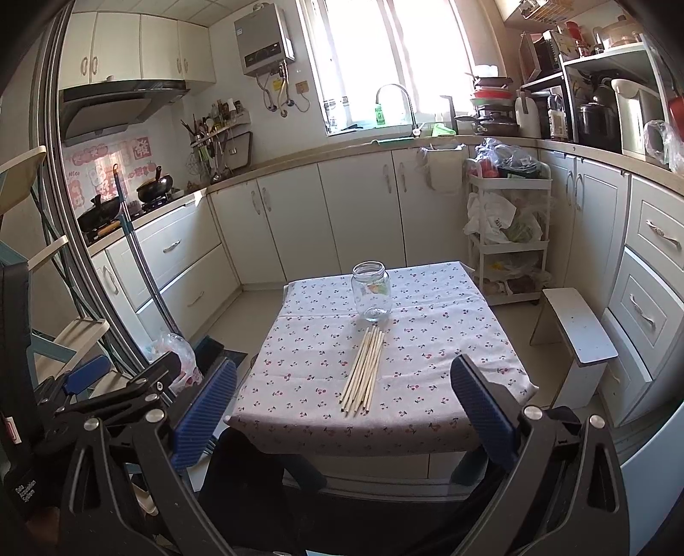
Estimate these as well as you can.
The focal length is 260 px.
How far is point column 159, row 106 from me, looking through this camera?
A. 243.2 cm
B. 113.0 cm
B
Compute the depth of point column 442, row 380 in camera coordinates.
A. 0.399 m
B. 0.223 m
A
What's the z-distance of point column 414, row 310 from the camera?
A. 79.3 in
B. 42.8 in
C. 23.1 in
C
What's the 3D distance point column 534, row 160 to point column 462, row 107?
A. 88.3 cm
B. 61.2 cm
A
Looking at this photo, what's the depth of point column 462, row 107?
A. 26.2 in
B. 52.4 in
B
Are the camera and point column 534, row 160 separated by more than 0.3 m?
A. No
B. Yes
B
